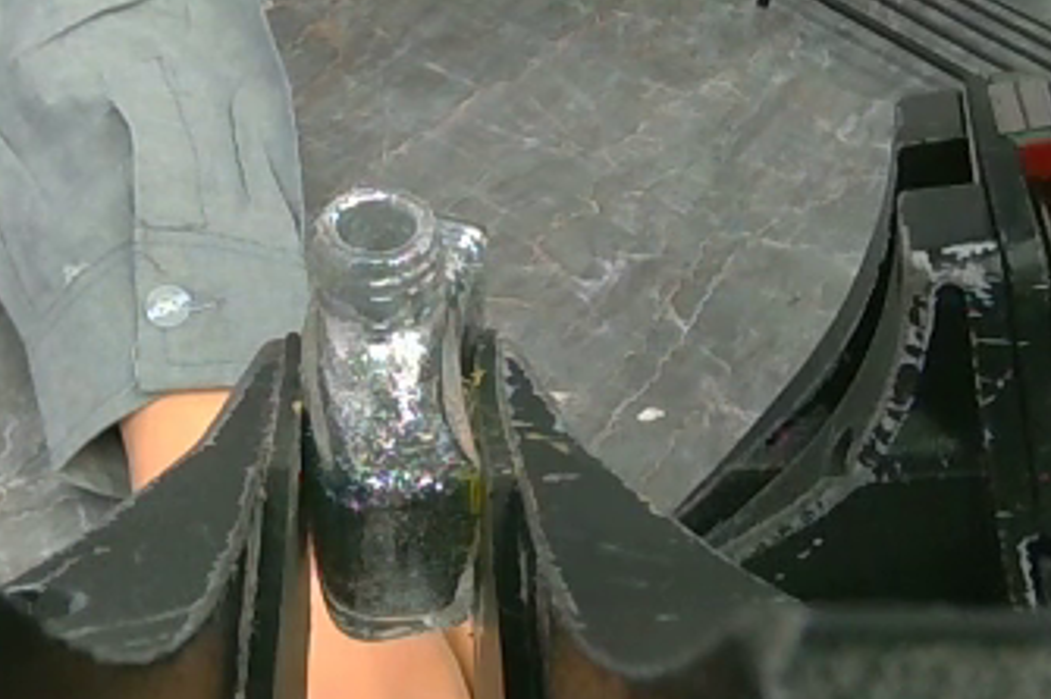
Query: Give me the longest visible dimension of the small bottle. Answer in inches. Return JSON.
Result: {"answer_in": 2}
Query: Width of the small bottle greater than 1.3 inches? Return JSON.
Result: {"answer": false}
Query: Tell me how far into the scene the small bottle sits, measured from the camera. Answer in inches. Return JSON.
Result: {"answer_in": 5}
